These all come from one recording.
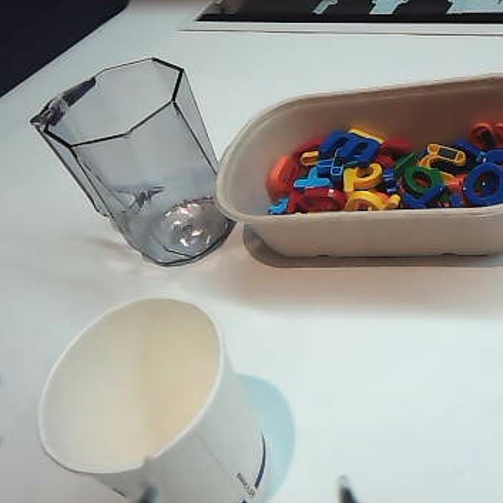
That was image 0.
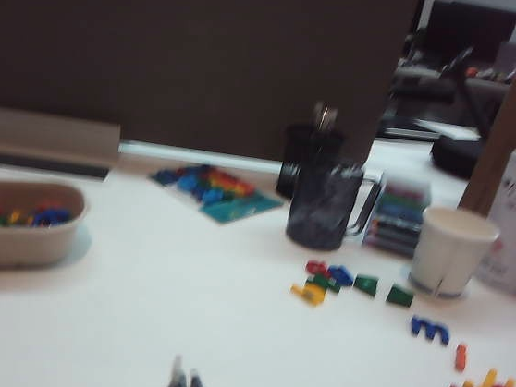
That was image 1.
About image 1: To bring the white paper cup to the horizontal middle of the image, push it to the left.
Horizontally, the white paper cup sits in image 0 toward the left.
